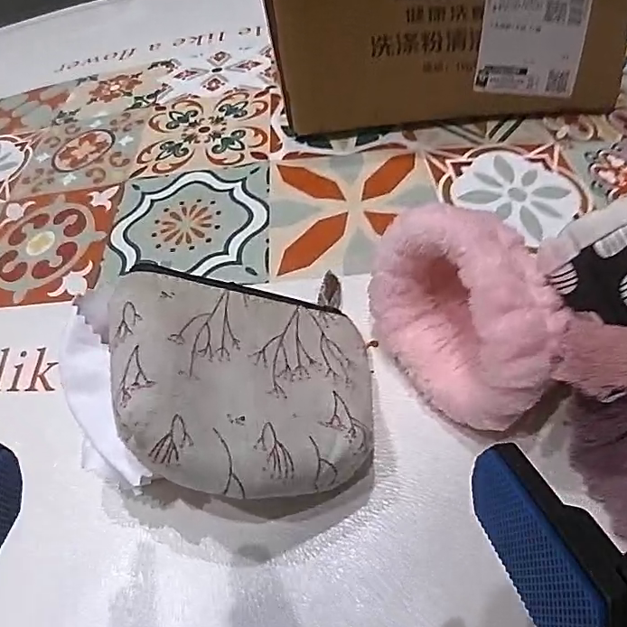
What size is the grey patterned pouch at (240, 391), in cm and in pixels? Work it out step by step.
Physical size ≈ 8.7 cm
Edge pixels: (111, 364), (371, 420)
Size in pixels = √((371 − 111)² + (420 − 364)²) = 266 px
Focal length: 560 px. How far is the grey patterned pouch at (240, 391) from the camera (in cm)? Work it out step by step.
Depth = focal length × physical size ÷ size in pixels = 560 × 8.7 ÷ 266 = 18.3 cm
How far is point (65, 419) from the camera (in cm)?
22.4
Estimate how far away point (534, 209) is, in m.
0.259
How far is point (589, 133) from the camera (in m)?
0.295
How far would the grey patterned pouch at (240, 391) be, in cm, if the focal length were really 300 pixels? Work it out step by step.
Depth = focal length × physical size ÷ size in pixels = 300 × 8.7 ÷ 266 = 9.8 cm
